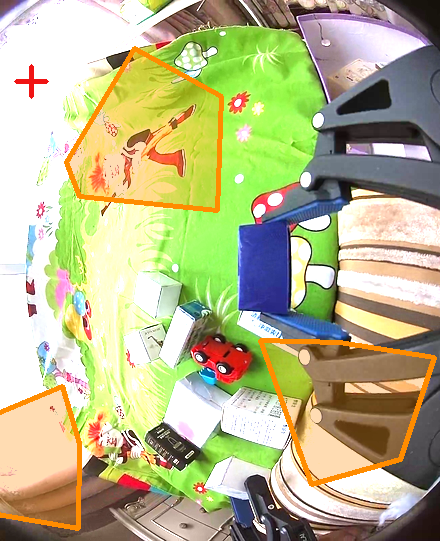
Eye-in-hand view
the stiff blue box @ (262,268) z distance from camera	10 cm.
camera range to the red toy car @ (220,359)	18 cm.
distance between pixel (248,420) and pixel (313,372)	13 cm.
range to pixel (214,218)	21 cm.
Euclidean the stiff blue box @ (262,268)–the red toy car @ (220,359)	12 cm.
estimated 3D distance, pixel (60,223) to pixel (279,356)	50 cm.
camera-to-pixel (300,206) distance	8 cm.
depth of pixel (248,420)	15 cm.
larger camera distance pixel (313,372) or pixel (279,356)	Pixel (279,356).
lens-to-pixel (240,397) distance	17 cm.
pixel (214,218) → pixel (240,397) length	18 cm.
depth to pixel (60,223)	39 cm.
